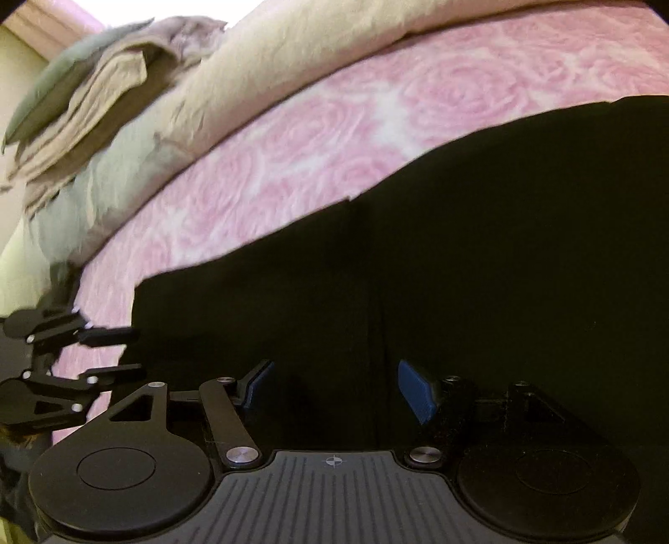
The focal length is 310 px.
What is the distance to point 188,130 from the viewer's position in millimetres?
372

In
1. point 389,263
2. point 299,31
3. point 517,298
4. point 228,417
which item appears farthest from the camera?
point 299,31

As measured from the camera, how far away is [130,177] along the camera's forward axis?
42.7cm

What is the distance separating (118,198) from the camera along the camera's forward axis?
17.72 inches

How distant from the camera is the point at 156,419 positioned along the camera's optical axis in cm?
6.2

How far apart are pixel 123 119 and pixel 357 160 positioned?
1.799ft

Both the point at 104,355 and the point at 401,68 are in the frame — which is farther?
the point at 104,355

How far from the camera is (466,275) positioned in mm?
133

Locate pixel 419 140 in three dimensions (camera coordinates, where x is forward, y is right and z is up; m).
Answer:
(0.212, 0.066, 0.109)

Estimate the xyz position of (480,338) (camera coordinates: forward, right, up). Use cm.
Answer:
(12.2, 6.4, -2.2)

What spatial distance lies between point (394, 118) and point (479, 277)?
0.174 metres

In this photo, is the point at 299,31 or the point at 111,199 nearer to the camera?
the point at 299,31

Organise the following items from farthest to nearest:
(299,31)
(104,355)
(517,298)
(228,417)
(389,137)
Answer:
1. (104,355)
2. (299,31)
3. (389,137)
4. (517,298)
5. (228,417)

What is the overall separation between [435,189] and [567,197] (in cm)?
7.8

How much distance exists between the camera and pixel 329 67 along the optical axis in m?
0.314

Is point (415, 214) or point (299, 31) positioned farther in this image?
point (299, 31)

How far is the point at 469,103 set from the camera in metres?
0.200

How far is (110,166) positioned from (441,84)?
55.1 centimetres

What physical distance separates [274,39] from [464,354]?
398 millimetres

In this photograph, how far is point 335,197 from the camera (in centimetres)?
23.2

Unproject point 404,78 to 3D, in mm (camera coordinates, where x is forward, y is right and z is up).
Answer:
(250, 70, 201)

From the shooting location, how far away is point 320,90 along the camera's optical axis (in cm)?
31.7

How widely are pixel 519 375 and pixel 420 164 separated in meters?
0.137
